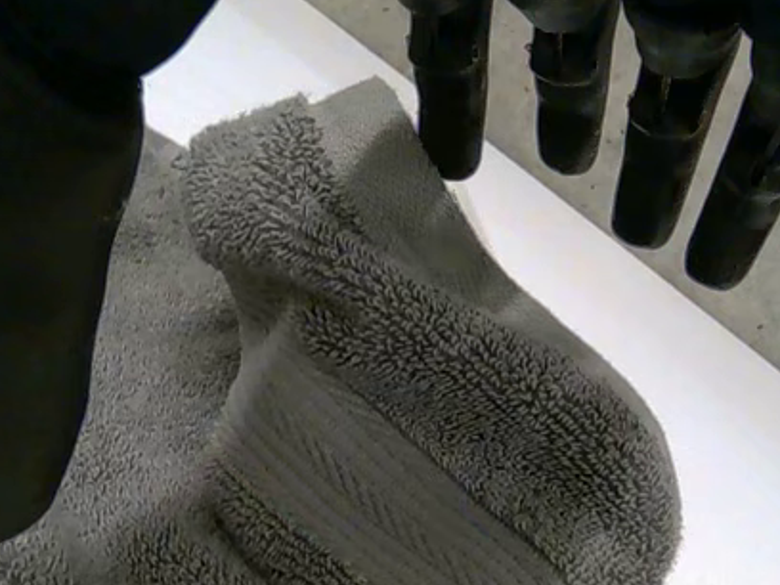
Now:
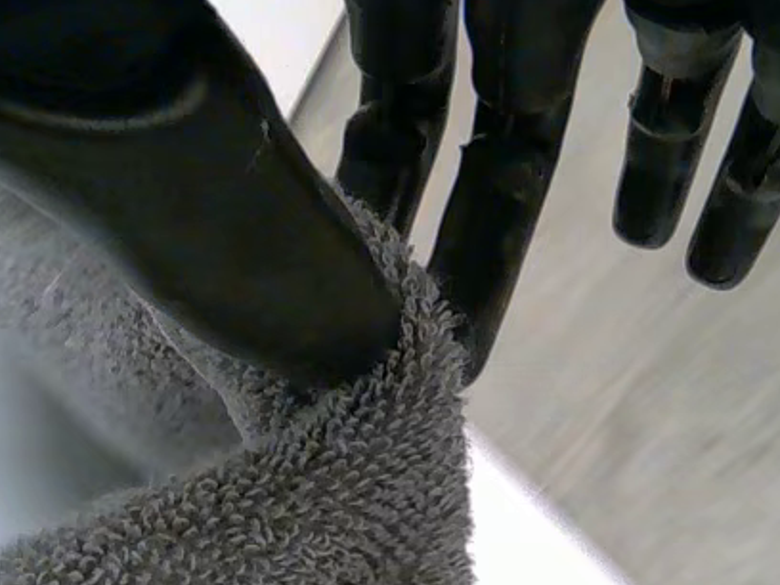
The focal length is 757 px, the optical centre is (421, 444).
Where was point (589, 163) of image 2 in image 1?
out of view
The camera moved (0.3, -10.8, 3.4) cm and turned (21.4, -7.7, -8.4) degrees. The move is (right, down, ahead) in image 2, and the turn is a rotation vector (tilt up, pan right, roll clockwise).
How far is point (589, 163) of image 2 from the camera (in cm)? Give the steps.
Match in image 1: out of view, so can't triangulate
Depth ≈ 72.4 cm
